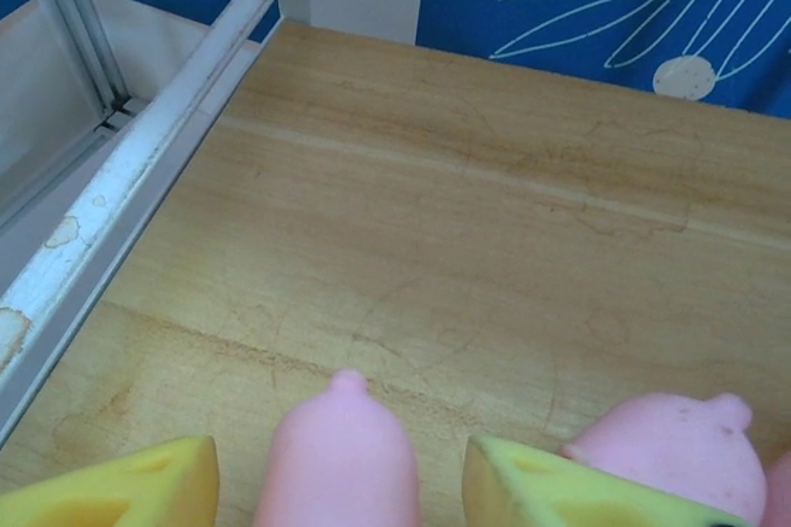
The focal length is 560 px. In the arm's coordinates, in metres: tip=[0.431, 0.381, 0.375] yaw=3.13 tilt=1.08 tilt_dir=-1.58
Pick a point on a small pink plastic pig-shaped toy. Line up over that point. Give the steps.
Small pink plastic pig-shaped toy: pixel (338, 524)
Going straight down, the gripper lands at: (341, 462)
Gap right in the image ≈ 0.000 m
Gap up in the image ≈ -0.011 m
Image right, in the arm's axes = (cos(yaw), sin(yaw)) = (cos(3.13), sin(3.13)) = (-1.000, 0.012)
Image up, in the arm's axes = (-sin(yaw), cos(yaw)) = (-0.012, -1.000)
Move = gap right * image right + gap up * image up = 0.000 * (-1.000, 0.012) + (-0.011) * (-0.012, -1.000) = (0.000, 0.011) m
New position = tip + move = (0.431, 0.381) + (0.000, 0.011) = (0.431, 0.392) m
Distance to move = sqrt(0.000^2 + 0.011^2) = 0.011 m
Lined up already (within 0.02 m)? 0.011 < 0.02, so yes
